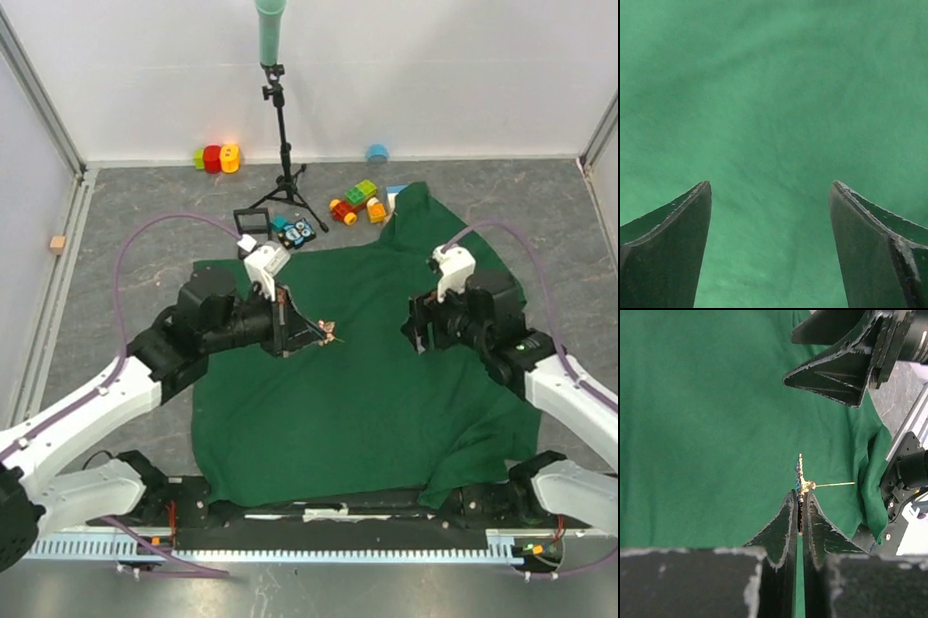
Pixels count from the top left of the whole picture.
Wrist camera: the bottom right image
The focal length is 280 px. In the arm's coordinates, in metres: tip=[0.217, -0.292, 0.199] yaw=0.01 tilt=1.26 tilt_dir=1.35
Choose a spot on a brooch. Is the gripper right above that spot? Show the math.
Brooch: pixel (800, 478)
Going straight down, the gripper lands at: (701, 526)
Gap right in the image ≈ -0.006 m, after correcting for the viewing angle (in raw pixels, the point is right of the landing spot)
Gap up in the image ≈ 0.008 m
Image right, in the arm's axes = (cos(yaw), sin(yaw)) = (cos(0.01), sin(0.01)) = (1.000, 0.010)
Image up, in the arm's axes = (-sin(yaw), cos(yaw)) = (-0.010, 1.000)
Move = gap right · image right + gap up · image up = -0.006 · (1.000, 0.010) + 0.008 · (-0.010, 1.000) = (-0.006, 0.008) m
New position = tip + move = (0.217, -0.292) + (-0.006, 0.008) = (0.211, -0.284) m
Length of the move = √((-0.006)² + 0.008²) = 0.010 m
Lined up (within 0.02 m)? 0.010 < 0.02, so yes
